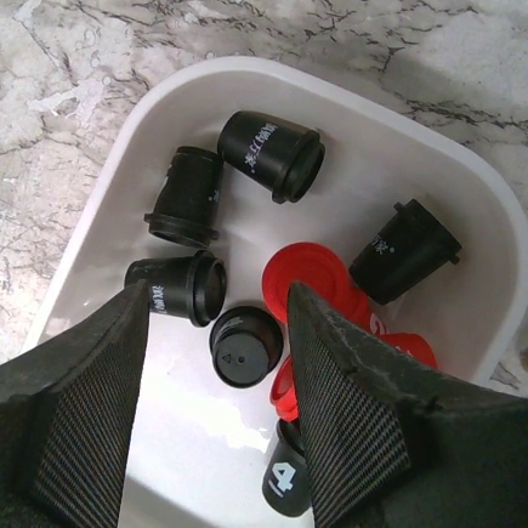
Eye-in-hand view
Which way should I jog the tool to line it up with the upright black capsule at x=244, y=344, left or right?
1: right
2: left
1
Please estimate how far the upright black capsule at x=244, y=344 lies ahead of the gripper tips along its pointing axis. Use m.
0.014 metres
